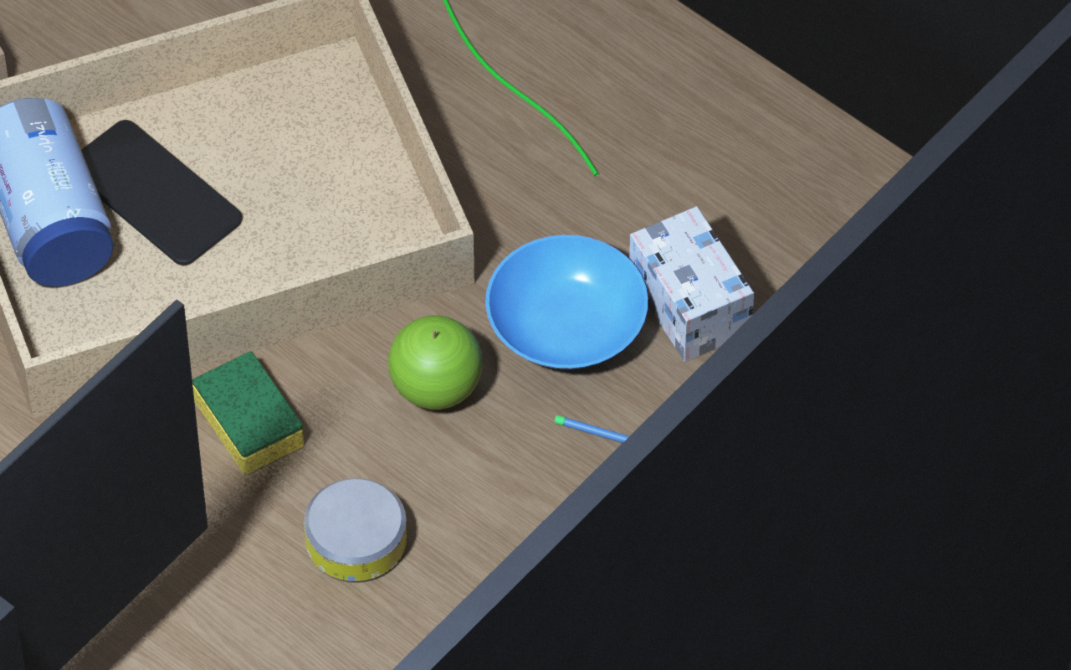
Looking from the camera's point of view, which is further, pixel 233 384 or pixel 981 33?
pixel 981 33

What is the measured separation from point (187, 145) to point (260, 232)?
117 millimetres

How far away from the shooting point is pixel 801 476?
3.662 m

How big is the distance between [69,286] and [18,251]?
6.3cm

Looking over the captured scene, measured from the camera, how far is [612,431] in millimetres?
4007

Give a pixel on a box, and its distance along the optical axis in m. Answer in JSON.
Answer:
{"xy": [691, 282], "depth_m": 4.026}

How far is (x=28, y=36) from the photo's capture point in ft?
13.967

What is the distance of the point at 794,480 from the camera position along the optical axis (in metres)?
3.654

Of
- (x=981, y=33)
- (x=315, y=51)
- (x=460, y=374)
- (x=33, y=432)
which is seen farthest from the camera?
(x=981, y=33)

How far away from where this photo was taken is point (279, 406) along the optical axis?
3989 mm

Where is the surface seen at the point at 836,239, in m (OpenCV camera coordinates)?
(0.221, -0.071, 3.476)

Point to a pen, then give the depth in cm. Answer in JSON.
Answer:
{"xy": [591, 429], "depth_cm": 400.8}

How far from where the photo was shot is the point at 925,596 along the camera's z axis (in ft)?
13.468

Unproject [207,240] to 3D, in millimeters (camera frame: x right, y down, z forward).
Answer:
(-286, -82, 4115)

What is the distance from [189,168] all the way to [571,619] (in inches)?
34.37

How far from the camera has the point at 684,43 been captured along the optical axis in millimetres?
4253

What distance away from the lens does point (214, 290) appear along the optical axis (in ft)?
13.434

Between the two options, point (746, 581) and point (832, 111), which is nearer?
point (746, 581)

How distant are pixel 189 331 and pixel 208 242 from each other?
0.442ft
